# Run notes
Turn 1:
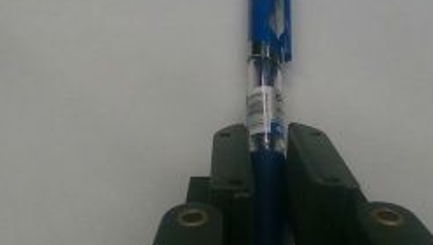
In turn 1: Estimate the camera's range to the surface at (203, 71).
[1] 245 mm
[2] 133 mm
2
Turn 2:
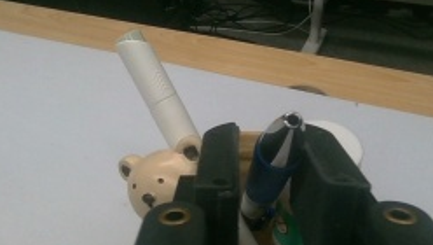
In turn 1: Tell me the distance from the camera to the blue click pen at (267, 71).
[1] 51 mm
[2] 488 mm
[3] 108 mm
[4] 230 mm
3
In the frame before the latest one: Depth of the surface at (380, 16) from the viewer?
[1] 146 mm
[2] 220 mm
1
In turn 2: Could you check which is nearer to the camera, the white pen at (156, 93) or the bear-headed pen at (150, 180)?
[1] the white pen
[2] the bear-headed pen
2
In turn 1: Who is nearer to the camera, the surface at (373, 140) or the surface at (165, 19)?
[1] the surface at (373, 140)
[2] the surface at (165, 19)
1
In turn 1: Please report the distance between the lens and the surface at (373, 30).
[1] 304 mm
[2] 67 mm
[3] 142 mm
3
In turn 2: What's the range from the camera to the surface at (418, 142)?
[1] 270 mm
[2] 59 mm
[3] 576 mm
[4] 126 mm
1
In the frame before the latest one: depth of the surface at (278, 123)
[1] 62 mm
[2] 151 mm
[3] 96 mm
3
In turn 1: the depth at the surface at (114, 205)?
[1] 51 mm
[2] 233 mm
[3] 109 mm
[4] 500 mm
3
